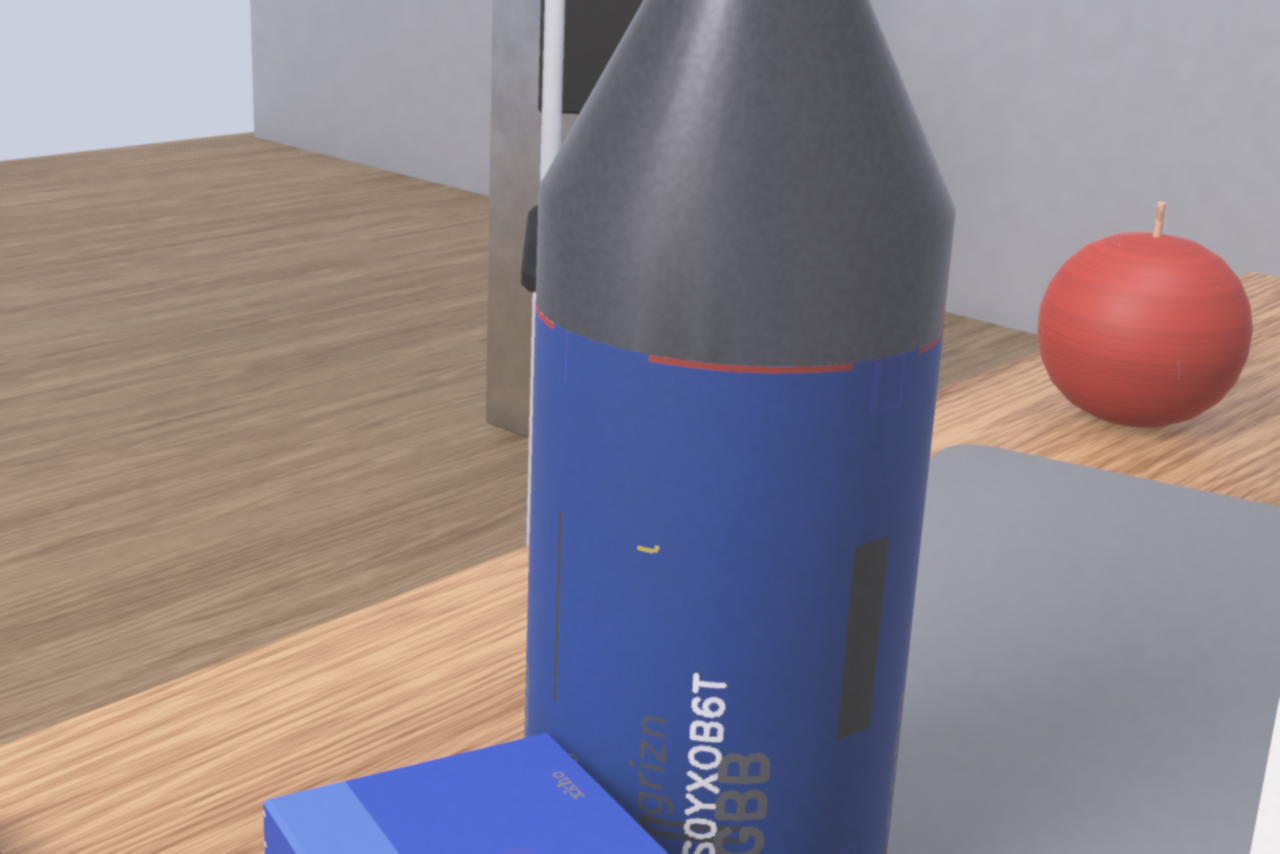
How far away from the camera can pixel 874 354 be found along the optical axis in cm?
23.1

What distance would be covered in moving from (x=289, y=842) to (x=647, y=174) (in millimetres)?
102

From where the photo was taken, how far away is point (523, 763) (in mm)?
250

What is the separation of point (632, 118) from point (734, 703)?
8.3 cm

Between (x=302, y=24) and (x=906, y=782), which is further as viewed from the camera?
(x=302, y=24)

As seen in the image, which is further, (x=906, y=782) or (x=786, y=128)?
(x=906, y=782)

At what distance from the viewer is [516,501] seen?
2620mm

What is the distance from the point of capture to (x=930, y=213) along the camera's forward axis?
0.234 metres

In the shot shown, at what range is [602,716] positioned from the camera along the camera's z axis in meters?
0.250

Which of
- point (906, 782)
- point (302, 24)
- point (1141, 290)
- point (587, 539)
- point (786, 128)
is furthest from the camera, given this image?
point (302, 24)

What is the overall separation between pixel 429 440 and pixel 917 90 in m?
1.500

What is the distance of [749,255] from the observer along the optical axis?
222 mm

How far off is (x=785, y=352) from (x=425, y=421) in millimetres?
2752

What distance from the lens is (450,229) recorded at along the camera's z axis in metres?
4.345

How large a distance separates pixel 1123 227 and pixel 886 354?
3391 mm

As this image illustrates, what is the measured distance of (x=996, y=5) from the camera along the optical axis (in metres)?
3.554

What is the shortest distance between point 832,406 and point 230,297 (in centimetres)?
354.1

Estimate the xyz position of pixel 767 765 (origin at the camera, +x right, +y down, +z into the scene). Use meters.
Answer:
(0.018, 0.049, 0.247)

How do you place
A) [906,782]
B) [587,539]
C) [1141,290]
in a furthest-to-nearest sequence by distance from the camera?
[1141,290]
[906,782]
[587,539]

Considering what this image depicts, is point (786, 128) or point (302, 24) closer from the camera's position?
point (786, 128)

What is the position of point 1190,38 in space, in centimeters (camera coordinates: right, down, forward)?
(106.0, -74.8, 328.5)

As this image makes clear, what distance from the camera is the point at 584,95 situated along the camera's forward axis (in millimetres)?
2430

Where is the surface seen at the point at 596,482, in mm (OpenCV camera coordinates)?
(-6, 8, 240)
